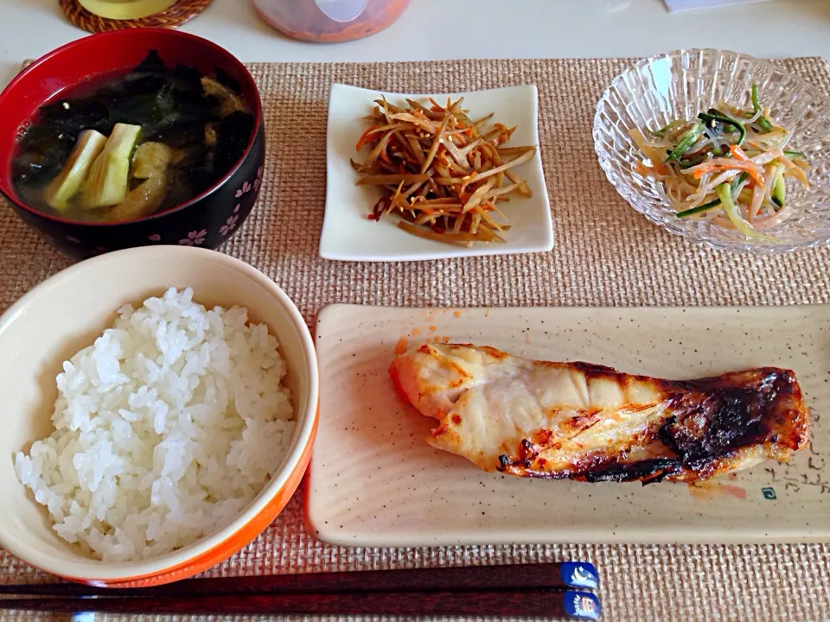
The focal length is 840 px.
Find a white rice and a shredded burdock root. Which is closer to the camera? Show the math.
White rice: at (162, 430), depth ~ 30.5 cm
Shredded burdock root: at (442, 170), depth ~ 38.8 cm
Compare the depths: 30.5 < 38.8
Closer to the camera: white rice
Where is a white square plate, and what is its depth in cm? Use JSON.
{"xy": [386, 232], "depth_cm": 38.1}
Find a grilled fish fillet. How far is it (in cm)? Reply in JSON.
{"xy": [601, 416], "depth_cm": 32.0}
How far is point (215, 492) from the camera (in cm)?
30.0
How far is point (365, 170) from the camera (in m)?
0.398
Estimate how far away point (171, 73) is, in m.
0.377
